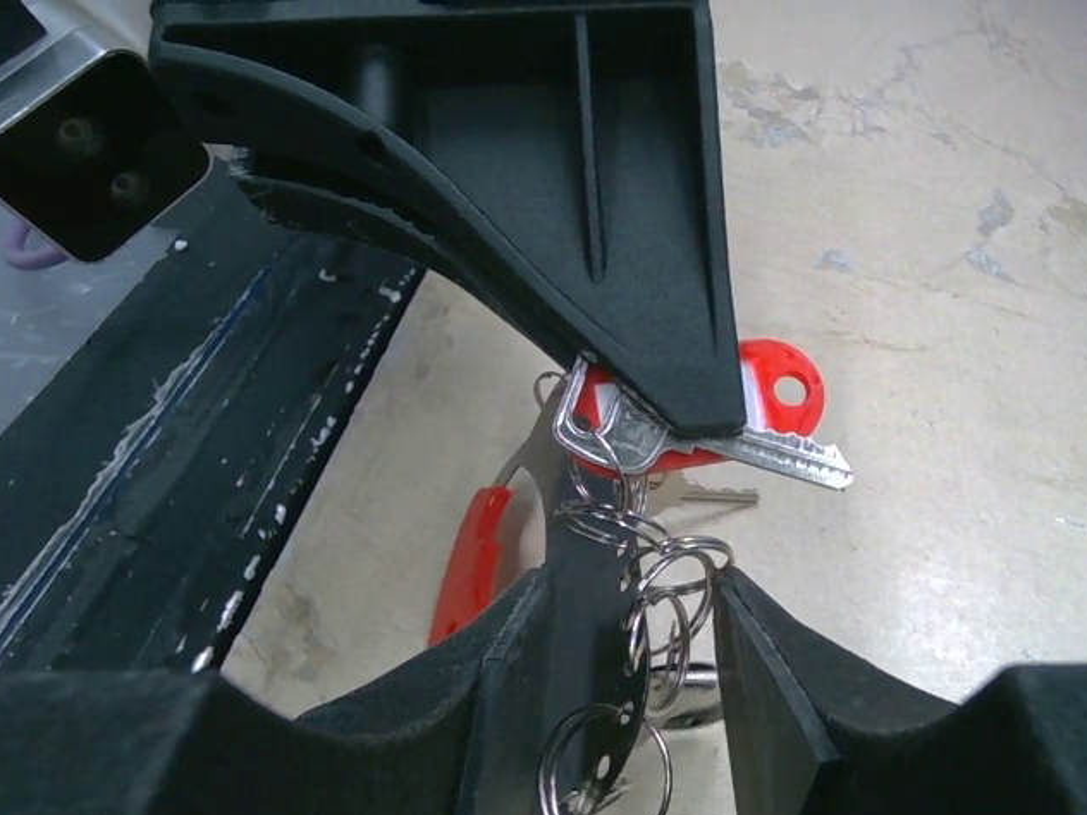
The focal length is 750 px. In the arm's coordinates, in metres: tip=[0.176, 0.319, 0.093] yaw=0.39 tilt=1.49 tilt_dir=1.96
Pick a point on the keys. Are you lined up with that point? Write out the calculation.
Keys: at (769, 451)
Spot straight below the gripper: (633, 555)
Error right in the image ~ 0.024 m
Error up in the image ~ 0.008 m
Image right, in the arm's axes = (cos(yaw), sin(yaw)) = (cos(0.39), sin(0.39)) = (0.925, 0.380)
Image up, in the arm's axes = (-sin(yaw), cos(yaw)) = (-0.380, 0.925)
Move = error right * image right + error up * image up = 0.024 * (0.925, 0.380) + 0.008 * (-0.380, 0.925) = (0.019, 0.017) m
Target = tip + move = (0.176, 0.319) + (0.019, 0.017) = (0.195, 0.336) m
Distance to move = sqrt(0.019**2 + 0.017**2) = 0.025 m
Lined up (within 0.02 m)? 0.025 >= 0.02, so no
